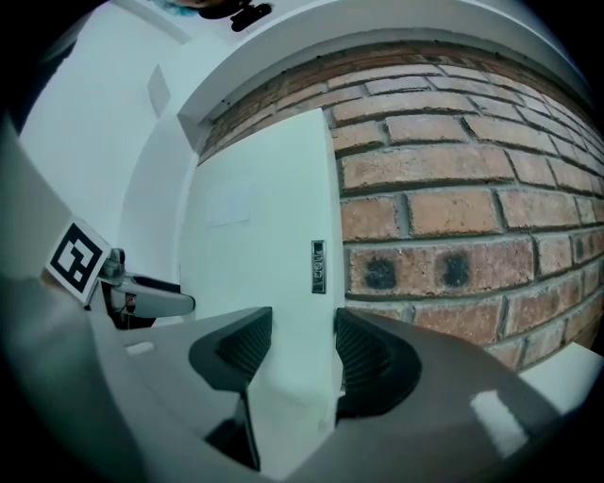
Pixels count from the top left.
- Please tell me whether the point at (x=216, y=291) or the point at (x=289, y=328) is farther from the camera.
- The point at (x=216, y=291)
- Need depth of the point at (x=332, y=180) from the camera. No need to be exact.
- About 0.12m
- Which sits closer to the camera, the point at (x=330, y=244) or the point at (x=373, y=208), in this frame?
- The point at (x=330, y=244)
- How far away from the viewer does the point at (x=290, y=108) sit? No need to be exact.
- About 0.23m
